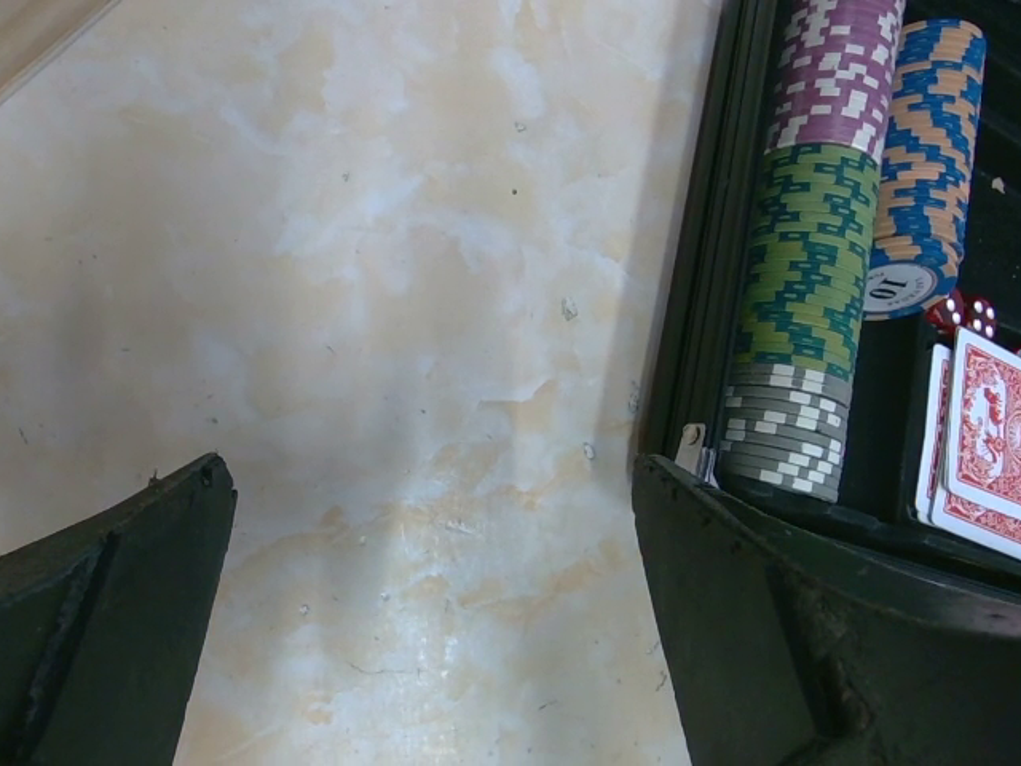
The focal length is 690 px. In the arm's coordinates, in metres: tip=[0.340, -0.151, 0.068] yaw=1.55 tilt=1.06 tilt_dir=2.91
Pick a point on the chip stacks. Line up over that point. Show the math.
Chip stacks: at (803, 288)
Where the gripper would land: (365, 475)
Error right in the image ≈ 0.124 m
Error up in the image ≈ 0.058 m
Image right, in the arm's axes = (cos(yaw), sin(yaw)) = (cos(1.55), sin(1.55)) = (0.021, 1.000)
Image up, in the arm's axes = (-sin(yaw), cos(yaw)) = (-1.000, 0.021)
Move = error right × image right + error up × image up = 0.124 × (0.021, 1.000) + 0.058 × (-1.000, 0.021) = (-0.055, 0.125) m
Goal = tip + move = (0.340, -0.151) + (-0.055, 0.125) = (0.285, -0.026) m
Distance to move = √((-0.055)² + 0.125²) = 0.137 m
Lined up already (within 0.02 m)? 0.137 ≥ 0.02, so no
